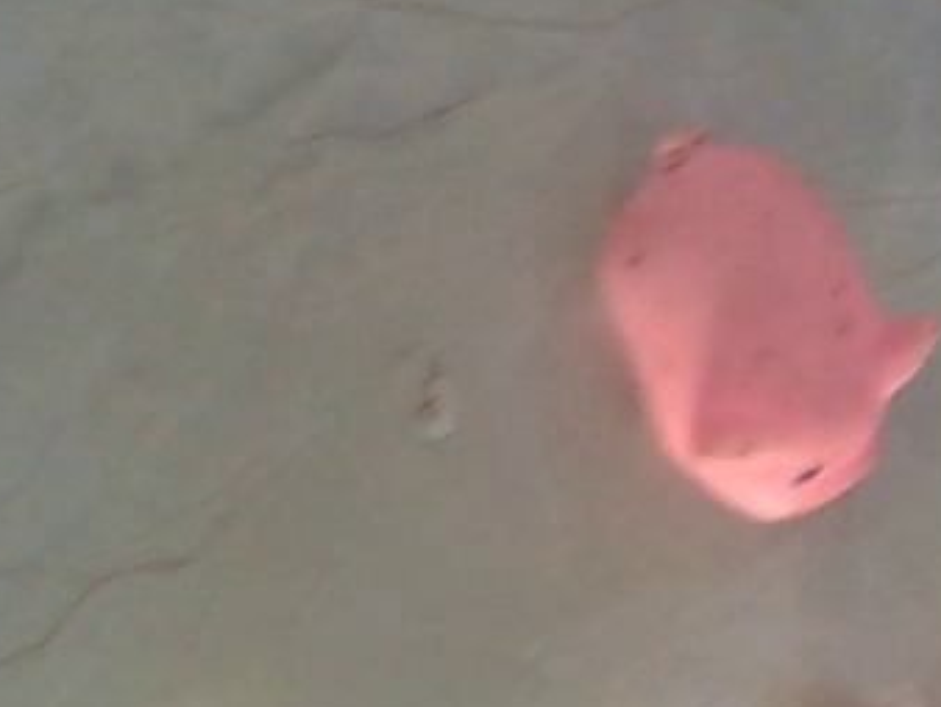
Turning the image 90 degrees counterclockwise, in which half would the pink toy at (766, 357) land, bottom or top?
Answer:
Top
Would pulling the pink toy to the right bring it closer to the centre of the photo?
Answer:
No
